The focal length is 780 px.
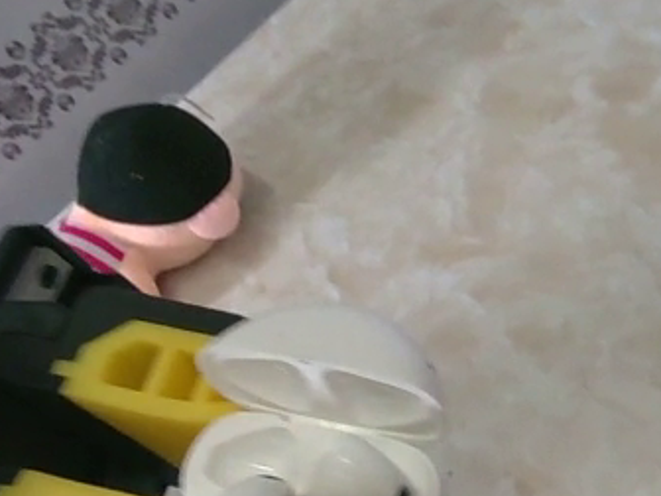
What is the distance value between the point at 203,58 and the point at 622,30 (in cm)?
39.7

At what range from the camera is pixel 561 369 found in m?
0.353

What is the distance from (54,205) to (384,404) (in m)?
0.628

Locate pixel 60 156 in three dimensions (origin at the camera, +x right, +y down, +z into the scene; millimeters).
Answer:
(-229, -78, 690)

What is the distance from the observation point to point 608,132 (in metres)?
0.428

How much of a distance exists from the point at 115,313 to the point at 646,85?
1.216 feet

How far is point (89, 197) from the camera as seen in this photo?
19.40 inches

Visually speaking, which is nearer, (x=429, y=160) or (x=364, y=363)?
(x=364, y=363)

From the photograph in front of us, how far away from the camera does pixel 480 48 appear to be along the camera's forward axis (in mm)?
531

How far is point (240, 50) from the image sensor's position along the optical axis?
2.238 feet

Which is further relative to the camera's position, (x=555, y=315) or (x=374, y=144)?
(x=374, y=144)

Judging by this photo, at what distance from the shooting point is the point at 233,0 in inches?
28.75

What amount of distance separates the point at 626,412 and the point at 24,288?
25.1cm

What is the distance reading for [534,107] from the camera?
1.542 feet

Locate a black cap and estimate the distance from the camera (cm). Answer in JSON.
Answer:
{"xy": [160, 182], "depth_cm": 47.5}

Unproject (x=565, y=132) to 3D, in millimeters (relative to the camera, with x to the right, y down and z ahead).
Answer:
(138, -68, 445)

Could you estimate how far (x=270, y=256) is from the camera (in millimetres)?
499

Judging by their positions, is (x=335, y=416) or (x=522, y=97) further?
(x=522, y=97)
